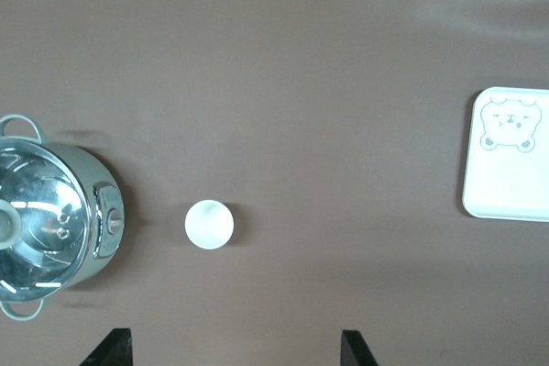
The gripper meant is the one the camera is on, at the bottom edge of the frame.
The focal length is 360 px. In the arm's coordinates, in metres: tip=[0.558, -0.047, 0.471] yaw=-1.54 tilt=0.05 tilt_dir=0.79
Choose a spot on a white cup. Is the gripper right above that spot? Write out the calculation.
White cup: pixel (210, 219)
Spot straight below the gripper: (262, 235)
Error right in the image ≈ -0.079 m
Error up in the image ≈ 0.034 m
Image right, in the arm's axes = (cos(yaw), sin(yaw)) = (cos(-1.54), sin(-1.54)) = (0.031, -1.000)
Image up, in the arm's axes = (-sin(yaw), cos(yaw)) = (1.000, 0.031)
Move = error right × image right + error up × image up = -0.079 × (0.031, -1.000) + 0.034 × (1.000, 0.031) = (0.032, 0.080) m
New position = tip + move = (0.558, -0.047) + (0.032, 0.080) = (0.590, 0.033) m
Distance to move = √(0.032² + 0.080²) = 0.086 m
Lined up (within 0.02 m)? 0.086 ≥ 0.02, so no
